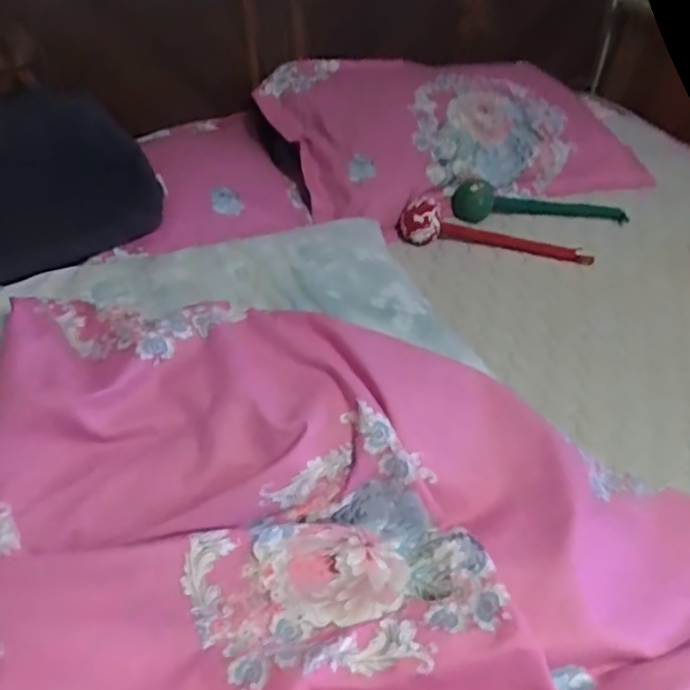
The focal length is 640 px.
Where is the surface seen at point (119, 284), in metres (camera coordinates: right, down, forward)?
(-0.309, -0.083, 0.874)

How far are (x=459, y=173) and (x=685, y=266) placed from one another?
41.8 cm

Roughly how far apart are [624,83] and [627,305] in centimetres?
104.6

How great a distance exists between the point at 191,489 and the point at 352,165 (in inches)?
27.04

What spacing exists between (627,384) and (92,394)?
0.712 meters

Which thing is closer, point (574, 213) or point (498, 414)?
point (498, 414)

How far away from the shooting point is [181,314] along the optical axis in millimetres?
763

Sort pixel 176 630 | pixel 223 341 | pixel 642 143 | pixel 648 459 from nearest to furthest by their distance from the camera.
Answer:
1. pixel 176 630
2. pixel 223 341
3. pixel 648 459
4. pixel 642 143

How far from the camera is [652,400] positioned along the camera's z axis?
900 millimetres

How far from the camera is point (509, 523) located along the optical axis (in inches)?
26.89

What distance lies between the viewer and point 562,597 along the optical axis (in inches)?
24.17

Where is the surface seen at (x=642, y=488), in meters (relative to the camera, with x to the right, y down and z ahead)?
(0.365, 0.176, 0.781)

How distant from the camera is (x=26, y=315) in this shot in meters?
0.778

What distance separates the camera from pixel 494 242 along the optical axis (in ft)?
3.658

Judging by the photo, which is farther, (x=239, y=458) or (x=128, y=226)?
(x=128, y=226)

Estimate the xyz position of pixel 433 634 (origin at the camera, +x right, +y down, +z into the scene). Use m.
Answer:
(0.084, 0.274, 0.604)

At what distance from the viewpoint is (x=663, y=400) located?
901 millimetres

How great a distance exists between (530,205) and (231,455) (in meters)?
0.772

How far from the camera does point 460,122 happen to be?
46.60 inches

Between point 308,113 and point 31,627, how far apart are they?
92.6 centimetres

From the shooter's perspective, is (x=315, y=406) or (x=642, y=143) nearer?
(x=315, y=406)

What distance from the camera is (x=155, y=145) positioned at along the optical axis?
3.885 ft

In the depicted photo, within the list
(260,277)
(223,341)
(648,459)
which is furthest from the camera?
(260,277)
